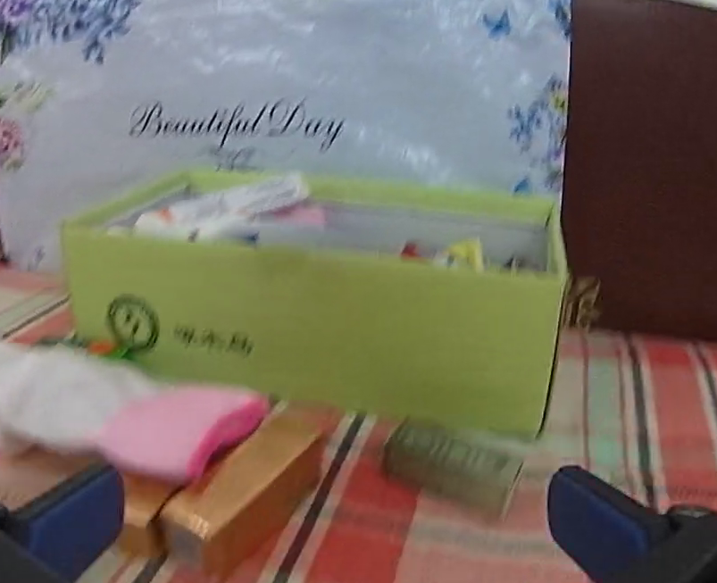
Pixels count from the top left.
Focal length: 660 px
[INFO] the surface at (573, 45) depth (from camera) (m): 0.412
[INFO] the surface at (257, 0) z distance from camera (m): 0.446
[INFO] estimated depth of the surface at (423, 430) (m): 0.301
